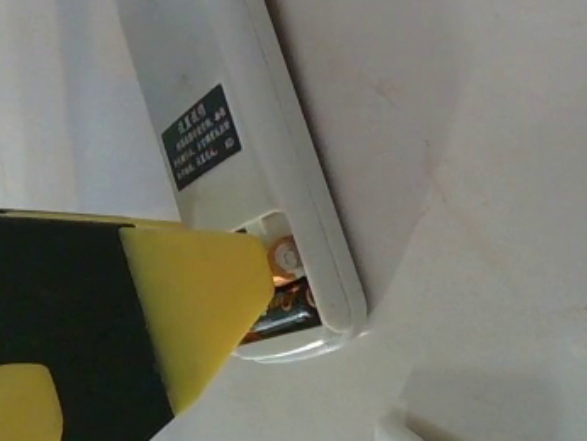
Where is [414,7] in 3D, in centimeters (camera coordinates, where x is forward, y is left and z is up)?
(13.1, -2.4, 4.3)

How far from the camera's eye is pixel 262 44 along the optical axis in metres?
0.164

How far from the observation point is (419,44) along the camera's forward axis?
131 mm

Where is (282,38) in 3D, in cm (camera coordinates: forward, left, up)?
(17.1, 0.3, 4.7)

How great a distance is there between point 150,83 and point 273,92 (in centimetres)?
5.2

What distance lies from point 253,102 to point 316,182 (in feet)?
0.079

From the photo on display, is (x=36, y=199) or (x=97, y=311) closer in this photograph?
(x=97, y=311)

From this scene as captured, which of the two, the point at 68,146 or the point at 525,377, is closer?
the point at 525,377

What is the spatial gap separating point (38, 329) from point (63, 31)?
0.761ft

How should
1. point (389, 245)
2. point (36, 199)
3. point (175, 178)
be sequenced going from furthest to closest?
point (36, 199) > point (175, 178) > point (389, 245)

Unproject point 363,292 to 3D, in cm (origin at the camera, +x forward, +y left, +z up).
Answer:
(16.2, -1.7, -1.7)

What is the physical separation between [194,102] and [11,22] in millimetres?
268

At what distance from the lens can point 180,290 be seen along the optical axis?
0.131 meters

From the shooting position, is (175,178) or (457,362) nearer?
(457,362)

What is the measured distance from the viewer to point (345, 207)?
161mm

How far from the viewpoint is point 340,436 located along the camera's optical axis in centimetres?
18.1

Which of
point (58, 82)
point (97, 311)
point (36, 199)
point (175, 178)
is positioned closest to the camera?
point (97, 311)

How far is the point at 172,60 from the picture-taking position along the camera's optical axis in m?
0.183

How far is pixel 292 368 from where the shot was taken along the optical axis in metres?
0.195

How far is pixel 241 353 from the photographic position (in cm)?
18.3

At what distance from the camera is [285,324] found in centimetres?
16.6

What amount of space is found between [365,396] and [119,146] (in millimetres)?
159
